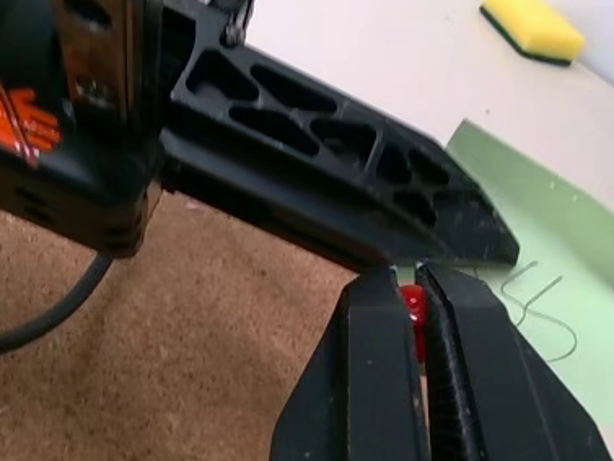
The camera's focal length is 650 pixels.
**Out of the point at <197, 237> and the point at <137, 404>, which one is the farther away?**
the point at <197, 237>

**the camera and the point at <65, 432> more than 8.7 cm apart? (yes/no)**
yes

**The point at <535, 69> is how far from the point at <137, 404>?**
51.7 cm

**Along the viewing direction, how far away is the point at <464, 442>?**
6.2 cm

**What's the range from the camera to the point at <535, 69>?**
58.9 cm

